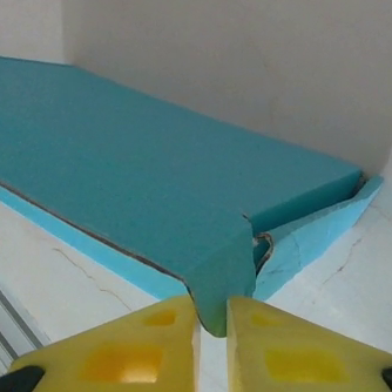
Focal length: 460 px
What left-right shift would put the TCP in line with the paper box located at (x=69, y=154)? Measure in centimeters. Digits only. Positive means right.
-4.7

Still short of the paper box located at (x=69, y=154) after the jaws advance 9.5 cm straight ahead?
Nope.

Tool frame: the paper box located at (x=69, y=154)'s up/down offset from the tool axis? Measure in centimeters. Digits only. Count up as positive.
0.4

